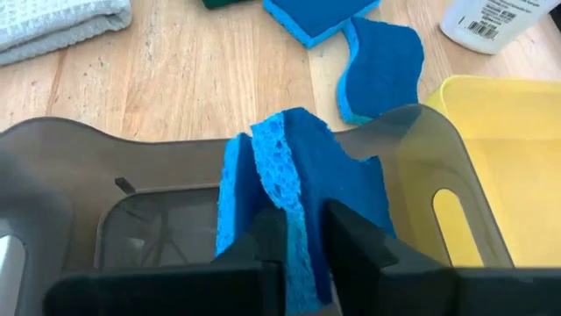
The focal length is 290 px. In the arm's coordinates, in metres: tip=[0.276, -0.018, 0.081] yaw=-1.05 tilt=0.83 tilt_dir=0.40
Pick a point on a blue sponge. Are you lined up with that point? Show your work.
Blue sponge: at (307, 167)
Where the gripper would land if it went straight down: (308, 208)
Gap right in the image ≈ -0.004 m
Gap up in the image ≈ 0.007 m
Image right, in the arm's axes = (cos(yaw), sin(yaw)) = (cos(-1.05), sin(-1.05)) = (0.498, -0.867)
Image up, in the arm's axes = (-sin(yaw), cos(yaw)) = (0.867, 0.498)
Move = gap right × image right + gap up × image up = -0.004 × (0.498, -0.867) + 0.007 × (0.867, 0.498) = (0.004, 0.007) m
New position = tip + move = (0.276, -0.018) + (0.004, 0.007) = (0.280, -0.011) m
Distance to move = √(0.004² + 0.007²) = 0.008 m
Lined up (within 0.02 m)? 0.008 < 0.02, so yes
